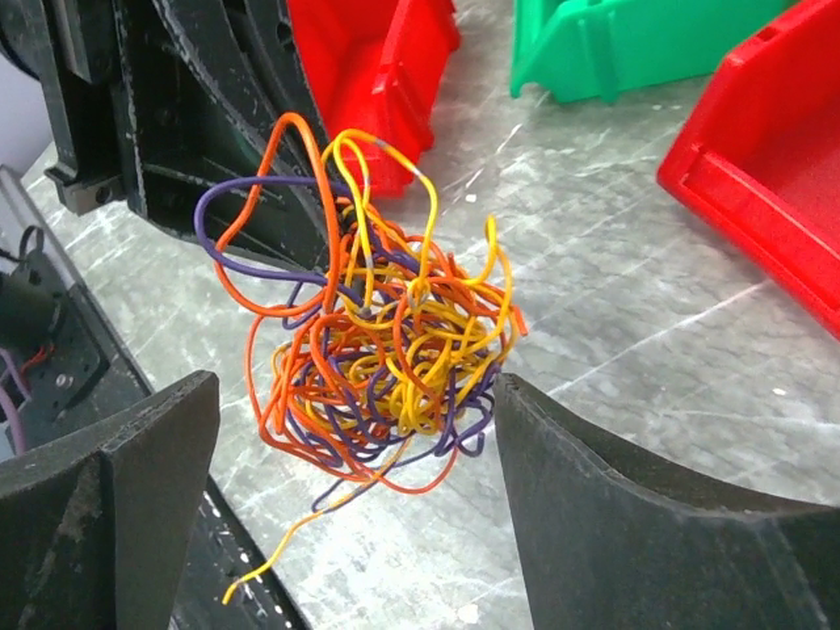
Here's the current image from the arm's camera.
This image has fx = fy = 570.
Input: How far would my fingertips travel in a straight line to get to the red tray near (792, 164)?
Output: 11.1 in
